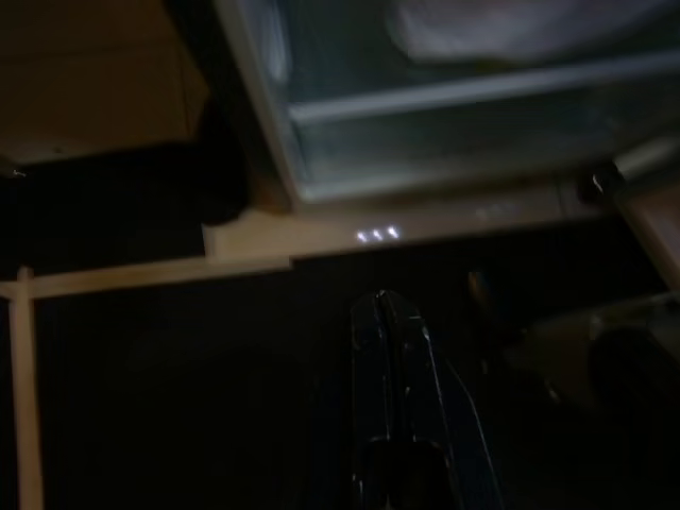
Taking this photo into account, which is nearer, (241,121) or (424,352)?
(424,352)

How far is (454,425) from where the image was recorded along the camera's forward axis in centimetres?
6.9

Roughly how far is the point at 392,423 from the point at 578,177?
0.673 m

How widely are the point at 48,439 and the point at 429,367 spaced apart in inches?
27.24

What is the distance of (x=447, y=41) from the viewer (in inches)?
13.01

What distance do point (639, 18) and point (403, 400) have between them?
0.414 m

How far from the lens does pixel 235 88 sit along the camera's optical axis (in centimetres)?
24.4

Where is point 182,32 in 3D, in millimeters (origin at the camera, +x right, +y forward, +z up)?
(-72, 192, 100)

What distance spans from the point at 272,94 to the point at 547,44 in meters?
0.230

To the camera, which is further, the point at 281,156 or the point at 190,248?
the point at 190,248

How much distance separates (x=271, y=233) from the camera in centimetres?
61.3

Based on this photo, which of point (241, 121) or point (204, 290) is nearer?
point (241, 121)

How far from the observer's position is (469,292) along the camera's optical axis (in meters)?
0.609

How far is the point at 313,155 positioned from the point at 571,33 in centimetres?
26.0

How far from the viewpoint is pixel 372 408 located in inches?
2.67

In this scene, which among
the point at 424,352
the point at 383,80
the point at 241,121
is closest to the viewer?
the point at 424,352

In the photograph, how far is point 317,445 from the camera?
0.221 feet

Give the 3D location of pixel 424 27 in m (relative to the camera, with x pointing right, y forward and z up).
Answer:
(0.062, 0.322, 0.172)

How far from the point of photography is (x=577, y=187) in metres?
0.629

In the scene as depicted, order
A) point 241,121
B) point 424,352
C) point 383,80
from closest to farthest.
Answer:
point 424,352 < point 241,121 < point 383,80

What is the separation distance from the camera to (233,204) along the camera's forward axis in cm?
60.9

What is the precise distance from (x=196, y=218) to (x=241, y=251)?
81 millimetres

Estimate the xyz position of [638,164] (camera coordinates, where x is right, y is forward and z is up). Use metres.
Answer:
(0.380, 0.545, 0.117)
